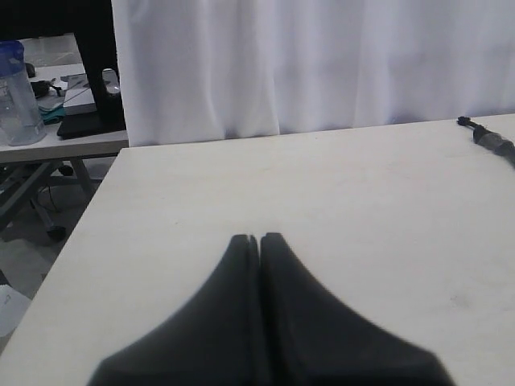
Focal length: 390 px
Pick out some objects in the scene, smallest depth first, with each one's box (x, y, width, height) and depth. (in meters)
white curtain: [113, 0, 402, 146], 0.633 m
black computer monitor: [0, 0, 125, 133], 0.725 m
clear plastic jug: [0, 41, 46, 105], 0.761 m

